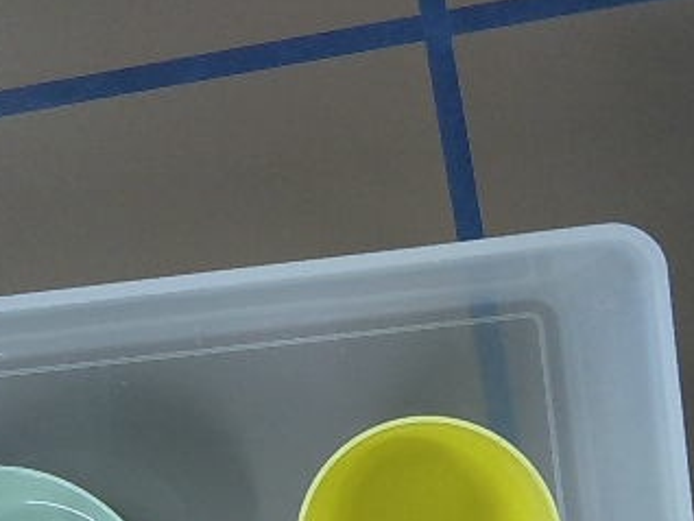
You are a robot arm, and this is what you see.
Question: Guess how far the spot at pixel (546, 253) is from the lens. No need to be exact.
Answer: Roughly 11 inches.

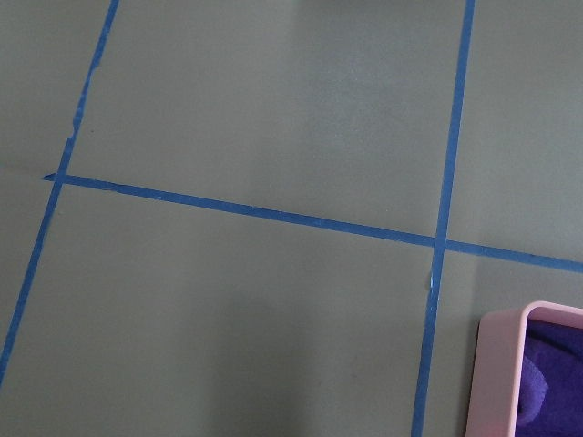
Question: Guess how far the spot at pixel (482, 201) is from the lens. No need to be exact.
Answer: Roughly 17 inches.

